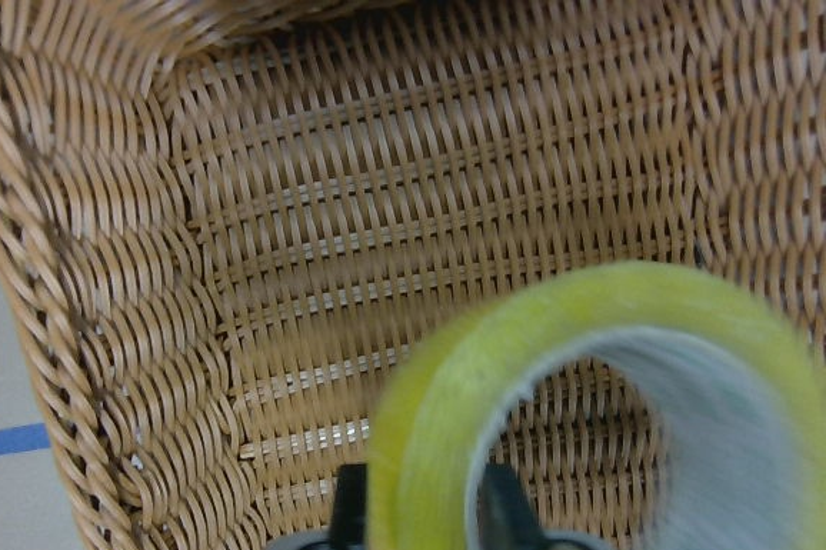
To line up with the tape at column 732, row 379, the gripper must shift right.
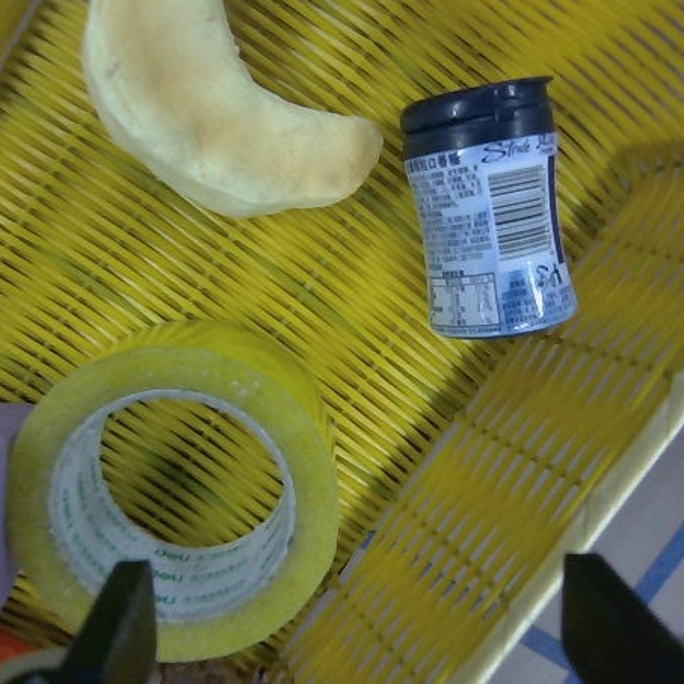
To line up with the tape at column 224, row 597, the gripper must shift left.
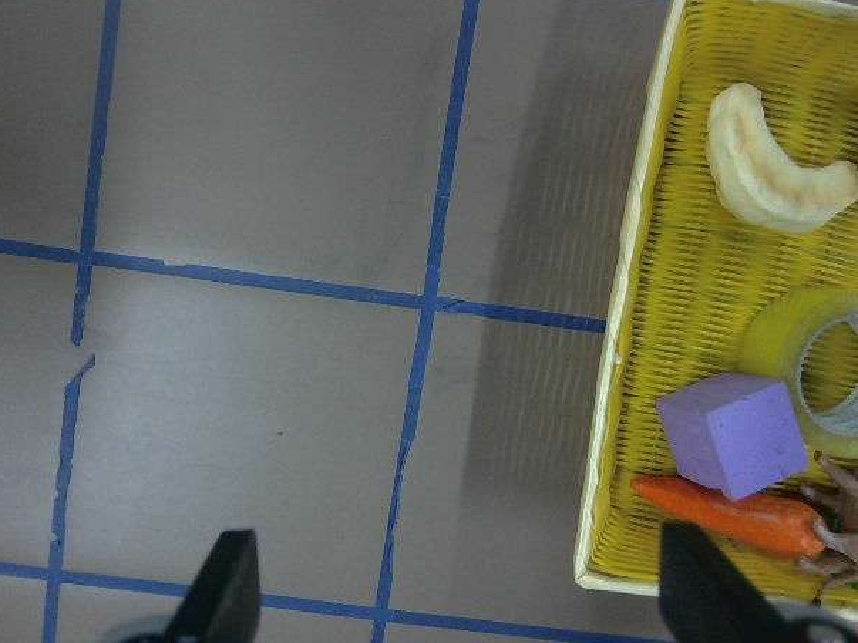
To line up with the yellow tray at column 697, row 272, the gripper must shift right.
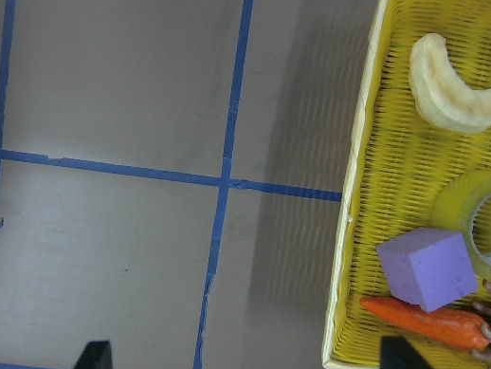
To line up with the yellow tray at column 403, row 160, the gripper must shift right.
